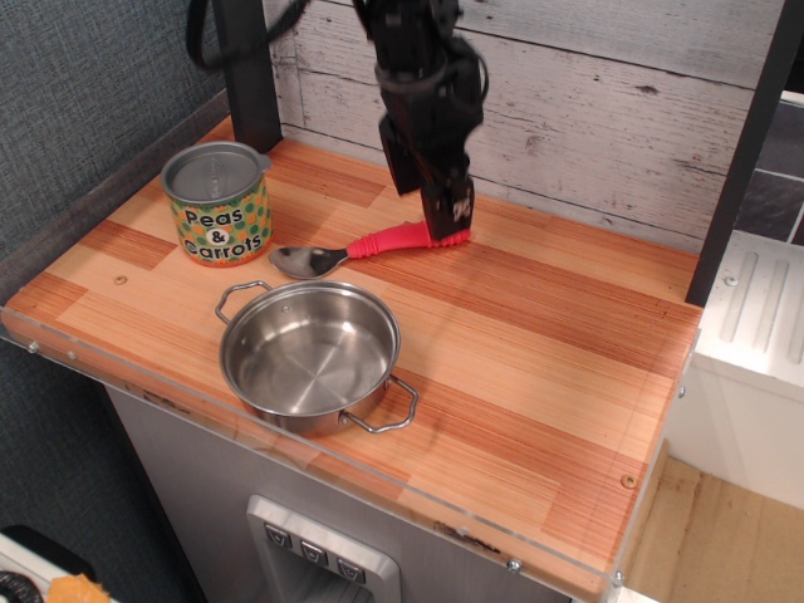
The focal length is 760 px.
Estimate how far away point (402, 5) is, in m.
0.39
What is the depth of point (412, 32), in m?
0.39
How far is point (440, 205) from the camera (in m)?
0.44
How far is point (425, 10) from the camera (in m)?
0.38
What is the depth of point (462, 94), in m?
0.43
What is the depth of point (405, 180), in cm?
51.3
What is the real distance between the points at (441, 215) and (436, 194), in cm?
1.8
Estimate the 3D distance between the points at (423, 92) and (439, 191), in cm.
5.6
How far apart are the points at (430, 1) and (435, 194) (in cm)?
10.3
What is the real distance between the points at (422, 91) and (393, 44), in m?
0.03
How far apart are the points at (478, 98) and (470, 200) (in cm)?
5.8
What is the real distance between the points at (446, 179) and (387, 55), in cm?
7.2
